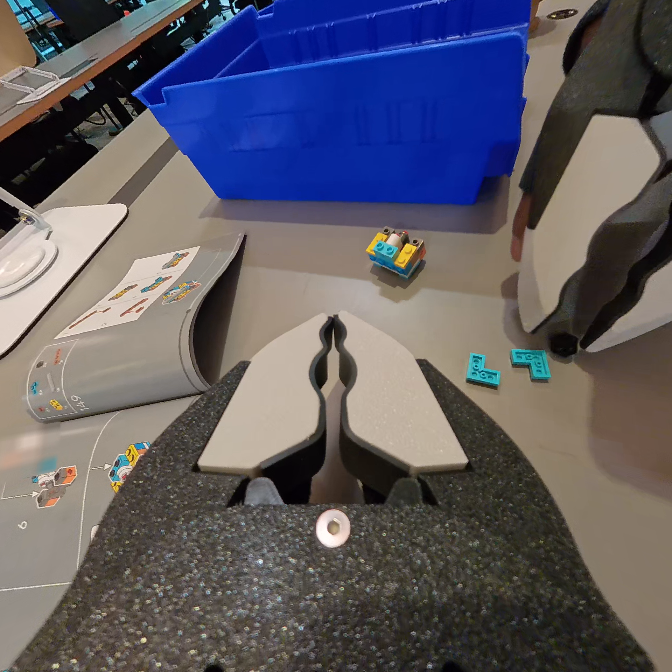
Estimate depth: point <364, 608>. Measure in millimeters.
I'd estimate 41 mm.
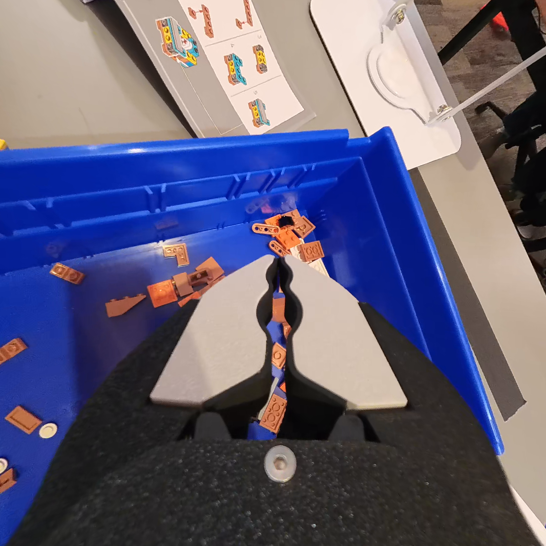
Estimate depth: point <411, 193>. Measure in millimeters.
I'd estimate 165 mm.
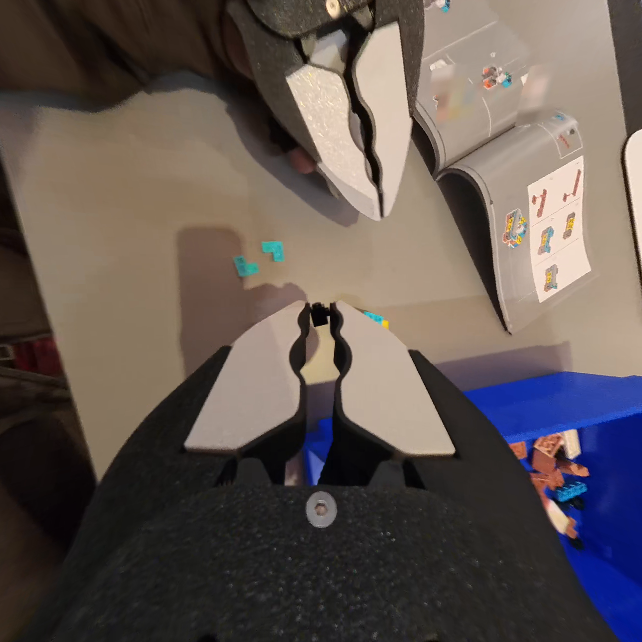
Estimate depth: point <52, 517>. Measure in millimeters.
I'd estimate 187 mm.
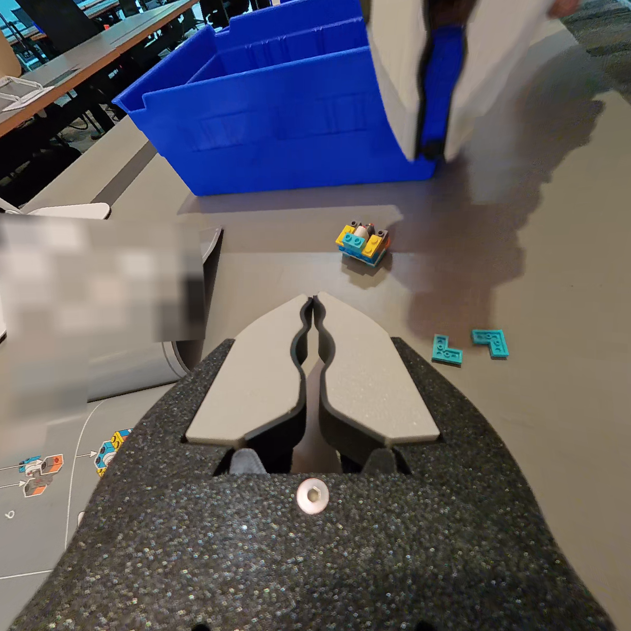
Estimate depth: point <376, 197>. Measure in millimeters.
I'd estimate 250 mm.
